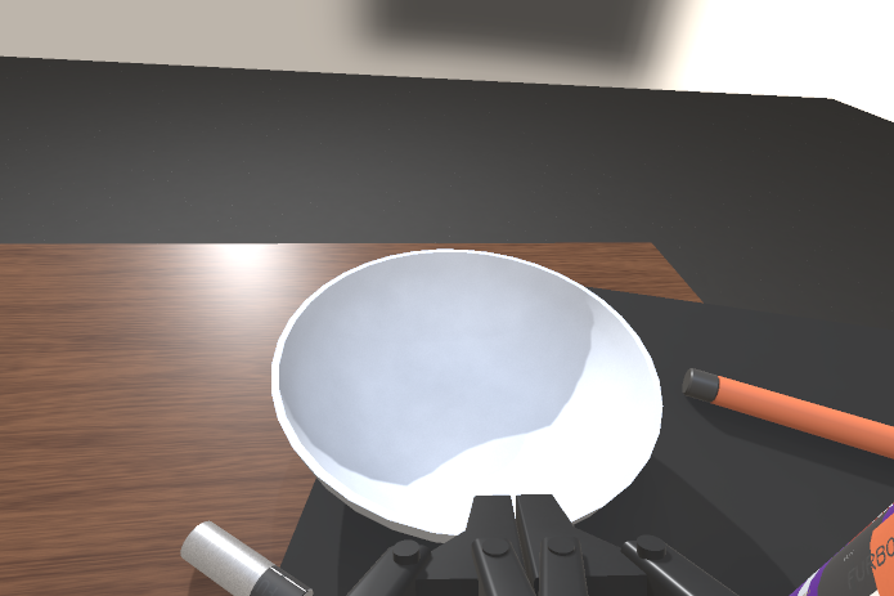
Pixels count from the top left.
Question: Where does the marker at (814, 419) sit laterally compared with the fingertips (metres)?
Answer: right 0.171 m

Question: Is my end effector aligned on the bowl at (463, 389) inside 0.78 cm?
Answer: no

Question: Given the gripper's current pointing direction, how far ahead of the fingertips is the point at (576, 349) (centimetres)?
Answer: about 15.5 cm

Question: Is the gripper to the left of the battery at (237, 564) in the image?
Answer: no

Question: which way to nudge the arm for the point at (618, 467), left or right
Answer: right

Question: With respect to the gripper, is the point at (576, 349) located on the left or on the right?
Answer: right

